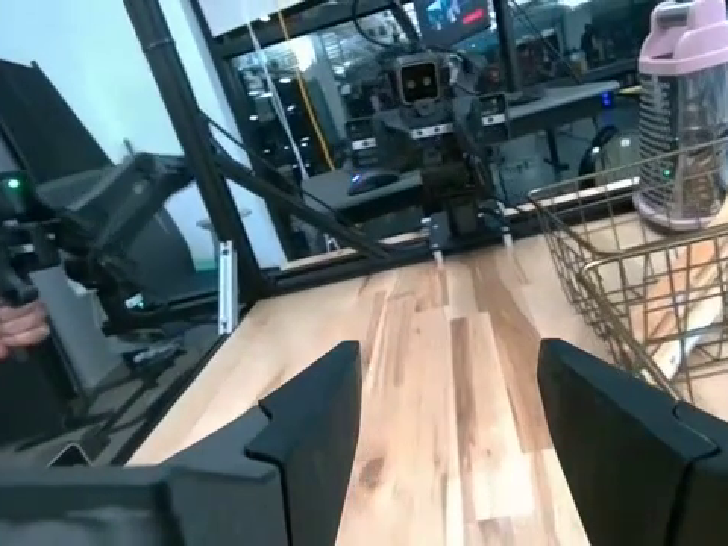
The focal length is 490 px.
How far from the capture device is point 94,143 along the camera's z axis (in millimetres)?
2220

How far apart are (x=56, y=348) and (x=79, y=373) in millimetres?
231

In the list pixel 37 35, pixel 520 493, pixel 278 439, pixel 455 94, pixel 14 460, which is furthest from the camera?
pixel 14 460

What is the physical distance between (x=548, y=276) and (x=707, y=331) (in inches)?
8.48

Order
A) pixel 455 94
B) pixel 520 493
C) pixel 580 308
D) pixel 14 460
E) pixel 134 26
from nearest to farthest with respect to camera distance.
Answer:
pixel 520 493, pixel 580 308, pixel 455 94, pixel 134 26, pixel 14 460

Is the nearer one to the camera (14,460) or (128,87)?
(128,87)

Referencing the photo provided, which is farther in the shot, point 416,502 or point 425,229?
point 425,229

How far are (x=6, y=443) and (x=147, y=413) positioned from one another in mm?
2829

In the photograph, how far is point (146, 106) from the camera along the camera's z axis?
2189 mm

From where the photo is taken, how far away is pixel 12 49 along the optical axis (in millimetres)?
2048

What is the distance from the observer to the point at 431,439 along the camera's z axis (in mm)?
374

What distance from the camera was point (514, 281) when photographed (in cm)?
59.4

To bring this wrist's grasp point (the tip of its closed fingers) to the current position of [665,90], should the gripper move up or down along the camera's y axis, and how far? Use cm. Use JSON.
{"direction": "up", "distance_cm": 22.8}

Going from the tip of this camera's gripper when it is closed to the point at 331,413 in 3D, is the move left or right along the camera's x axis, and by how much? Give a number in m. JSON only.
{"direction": "left", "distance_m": 0.026}

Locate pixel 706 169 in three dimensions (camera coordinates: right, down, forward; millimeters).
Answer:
(396, -121, 530)

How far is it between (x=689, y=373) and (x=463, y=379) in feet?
0.587

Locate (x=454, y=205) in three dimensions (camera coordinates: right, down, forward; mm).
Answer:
(139, -103, 741)

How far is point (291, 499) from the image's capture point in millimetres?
62

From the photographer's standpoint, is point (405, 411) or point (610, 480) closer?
point (610, 480)

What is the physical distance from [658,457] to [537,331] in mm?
431

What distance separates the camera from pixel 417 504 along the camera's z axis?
317 millimetres

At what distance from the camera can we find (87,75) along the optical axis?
83.36 inches

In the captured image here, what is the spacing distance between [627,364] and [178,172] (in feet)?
2.197

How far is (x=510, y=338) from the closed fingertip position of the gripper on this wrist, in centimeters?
38.8

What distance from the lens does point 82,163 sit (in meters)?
2.060

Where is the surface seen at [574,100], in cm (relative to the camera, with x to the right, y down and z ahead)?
(44.8, -36.7, 100.5)

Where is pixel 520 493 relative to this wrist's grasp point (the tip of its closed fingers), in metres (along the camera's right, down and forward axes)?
(0.077, 0.119, 0.189)
